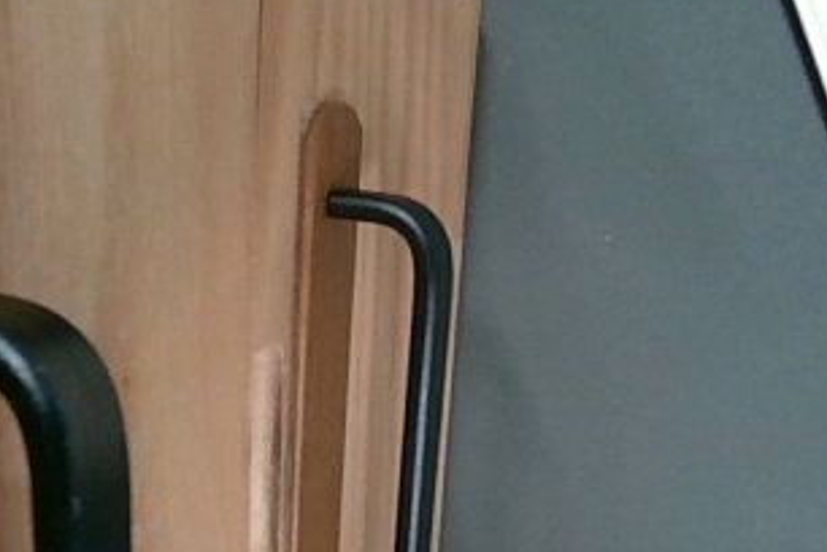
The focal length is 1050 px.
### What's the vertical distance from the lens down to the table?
It's 0.380 meters up.

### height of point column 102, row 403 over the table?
It's 0.273 meters up.

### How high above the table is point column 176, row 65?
Its height is 0.204 meters.

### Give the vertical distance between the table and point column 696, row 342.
Its height is 0.000 meters.

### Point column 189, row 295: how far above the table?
It's 0.199 meters up.

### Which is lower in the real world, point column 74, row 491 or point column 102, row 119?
It's point column 102, row 119.

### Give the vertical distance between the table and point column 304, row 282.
It's 0.144 meters up.

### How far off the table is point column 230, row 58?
Its height is 0.183 meters.

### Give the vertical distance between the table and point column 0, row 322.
Its height is 0.279 meters.

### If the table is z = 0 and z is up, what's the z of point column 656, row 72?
Its height is 0.000 meters.

